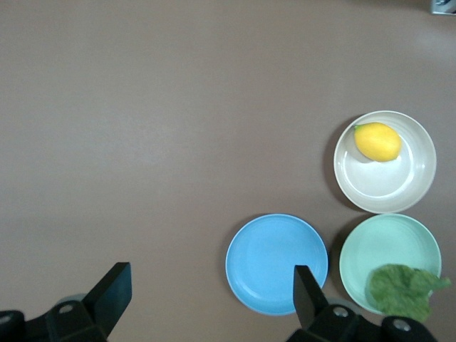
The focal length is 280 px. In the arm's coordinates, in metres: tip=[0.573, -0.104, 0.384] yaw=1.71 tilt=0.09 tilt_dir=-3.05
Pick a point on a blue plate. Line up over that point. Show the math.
Blue plate: pixel (277, 264)
Where the gripper would land: (224, 206)
Offset right in the image: about 0.103 m
Offset up in the image: about -0.118 m
Image right, in the arm's axes = (cos(yaw), sin(yaw)) = (cos(1.71), sin(1.71)) = (-0.139, 0.990)
Image up, in the arm's axes = (-sin(yaw), cos(yaw)) = (-0.990, -0.139)
Move = offset right * image right + offset up * image up = 0.103 * (-0.139, 0.990) + (-0.118) * (-0.990, -0.139) = (0.103, 0.118) m
Target = tip + move = (0.573, -0.104) + (0.103, 0.118) = (0.676, 0.014) m
Distance to move = sqrt(0.103^2 + 0.118^2) = 0.157 m
Already lined up (within 0.02 m)? 0.157 >= 0.02, so no
